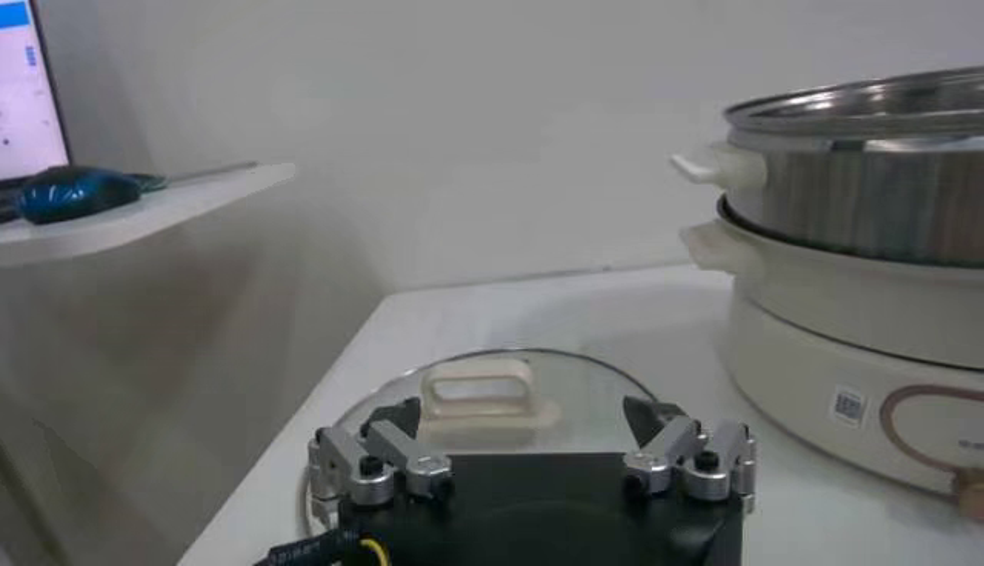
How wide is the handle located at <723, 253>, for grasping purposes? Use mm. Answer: 29 mm
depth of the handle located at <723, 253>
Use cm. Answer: 34.3 cm
